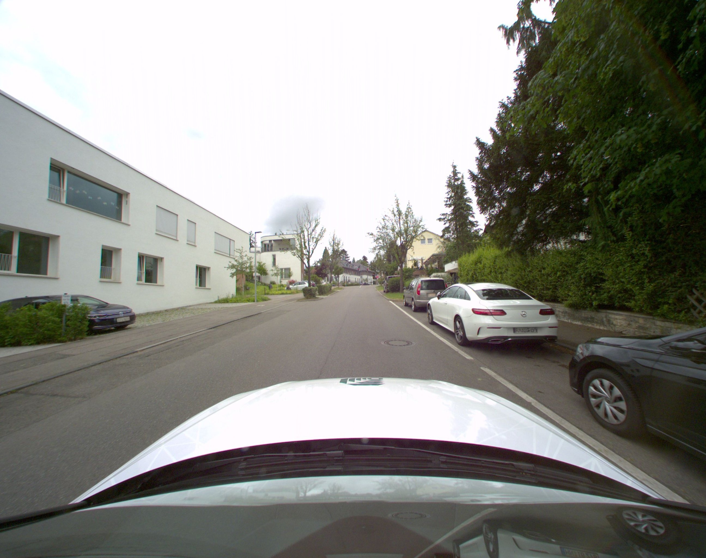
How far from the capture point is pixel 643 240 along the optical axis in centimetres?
562

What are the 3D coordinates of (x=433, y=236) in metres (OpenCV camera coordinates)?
(15.86, -8.38, 55.37)

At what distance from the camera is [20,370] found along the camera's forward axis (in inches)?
208

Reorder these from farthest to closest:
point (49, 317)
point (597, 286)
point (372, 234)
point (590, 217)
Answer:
point (372, 234), point (49, 317), point (597, 286), point (590, 217)

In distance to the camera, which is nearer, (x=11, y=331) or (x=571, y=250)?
(x=571, y=250)

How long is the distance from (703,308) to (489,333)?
3.77 metres

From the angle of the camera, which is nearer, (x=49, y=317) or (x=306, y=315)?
(x=49, y=317)

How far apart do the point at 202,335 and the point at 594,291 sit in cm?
1166

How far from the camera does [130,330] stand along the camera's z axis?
9.81 meters

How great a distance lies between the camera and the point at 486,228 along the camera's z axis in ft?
34.2

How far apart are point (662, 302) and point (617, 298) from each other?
94 cm

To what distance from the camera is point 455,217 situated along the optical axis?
21.7m

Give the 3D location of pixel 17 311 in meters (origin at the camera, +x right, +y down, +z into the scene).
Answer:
(-10.62, 1.05, 8.24)

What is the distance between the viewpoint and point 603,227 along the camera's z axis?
6363 mm

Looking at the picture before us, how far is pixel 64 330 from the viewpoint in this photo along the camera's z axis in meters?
8.00

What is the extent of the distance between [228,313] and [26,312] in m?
7.12

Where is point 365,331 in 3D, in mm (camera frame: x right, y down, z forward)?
(234, 1588, 7876)

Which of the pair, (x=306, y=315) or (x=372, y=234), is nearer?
(x=306, y=315)

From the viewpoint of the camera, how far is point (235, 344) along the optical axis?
6.94 m

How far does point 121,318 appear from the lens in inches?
377

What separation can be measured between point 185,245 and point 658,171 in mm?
24160

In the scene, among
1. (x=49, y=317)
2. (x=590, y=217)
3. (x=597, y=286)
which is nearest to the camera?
(x=590, y=217)

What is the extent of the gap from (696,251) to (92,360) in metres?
12.7
